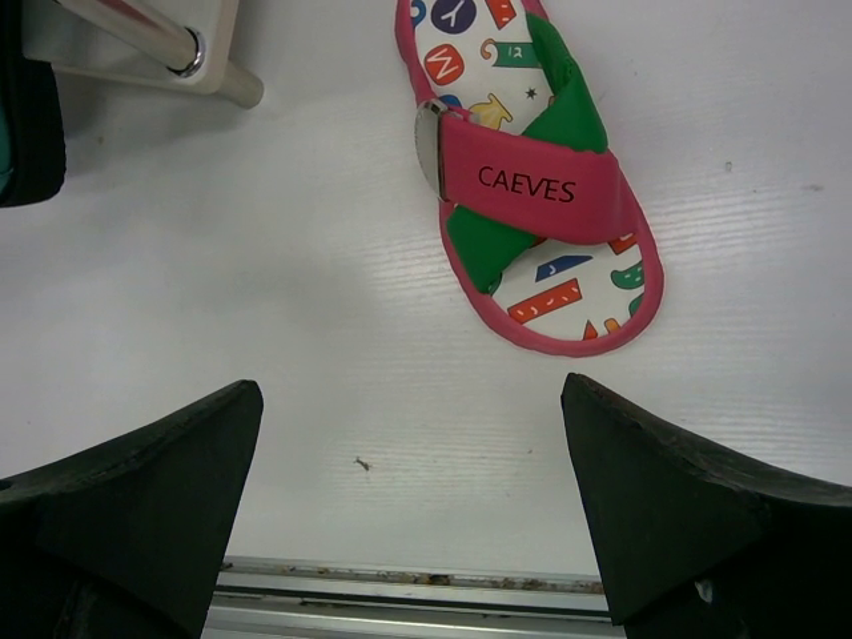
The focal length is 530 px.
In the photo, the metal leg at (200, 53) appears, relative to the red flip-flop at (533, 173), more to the left.
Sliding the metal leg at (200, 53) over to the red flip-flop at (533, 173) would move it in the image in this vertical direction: down.
